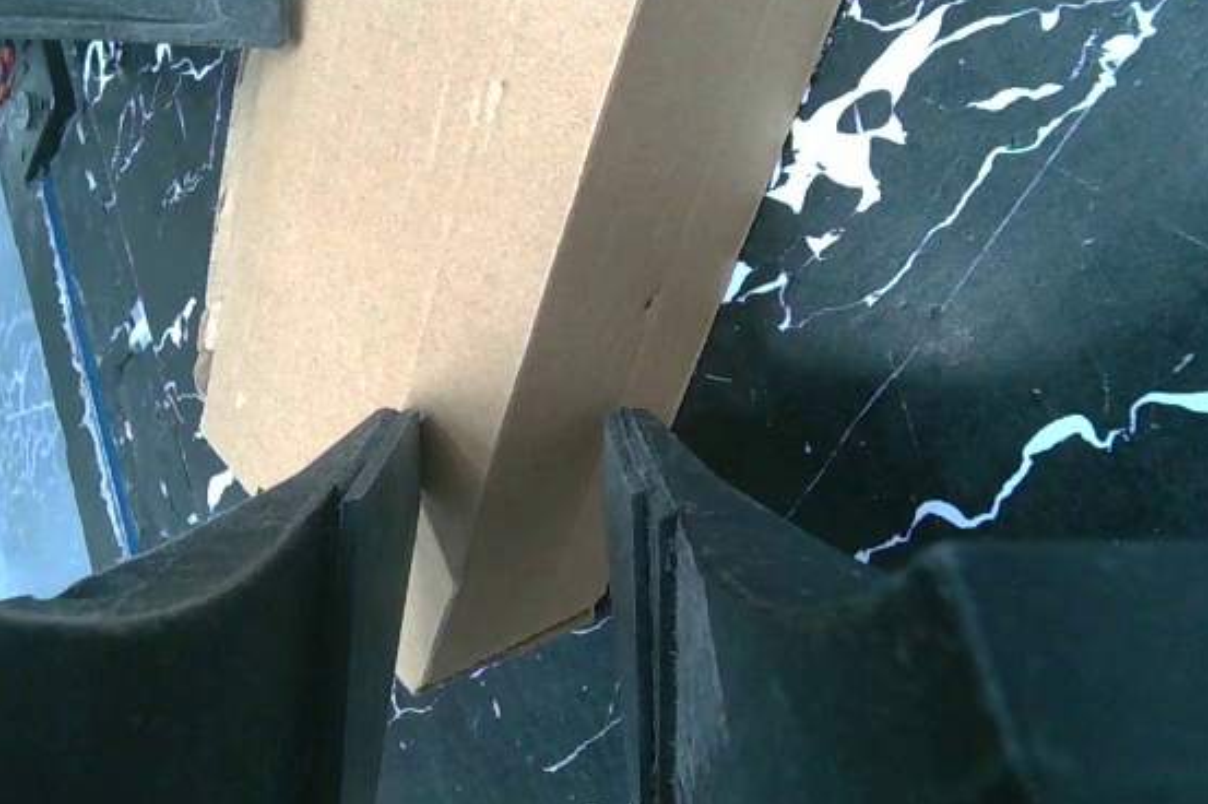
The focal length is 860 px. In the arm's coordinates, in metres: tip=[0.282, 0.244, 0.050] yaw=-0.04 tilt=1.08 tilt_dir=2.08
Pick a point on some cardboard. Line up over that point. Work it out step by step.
Cardboard: pixel (501, 164)
Where the gripper would land: (512, 423)
Error right in the image ≈ 0.013 m
Error up in the image ≈ 0.042 m
Image right, in the arm's axes = (cos(yaw), sin(yaw)) = (cos(-0.04), sin(-0.04)) = (0.999, -0.040)
Image up, in the arm's axes = (-sin(yaw), cos(yaw)) = (0.040, 0.999)
Move = error right * image right + error up * image up = 0.013 * (0.999, -0.040) + 0.042 * (0.040, 0.999) = (0.015, 0.041) m
Goal = tip + move = (0.282, 0.244) + (0.015, 0.041) = (0.297, 0.285) m
Distance to move = sqrt(0.015^2 + 0.041^2) = 0.044 m
Lined up before the move (within 0.02 m)? 0.044 >= 0.02, so no
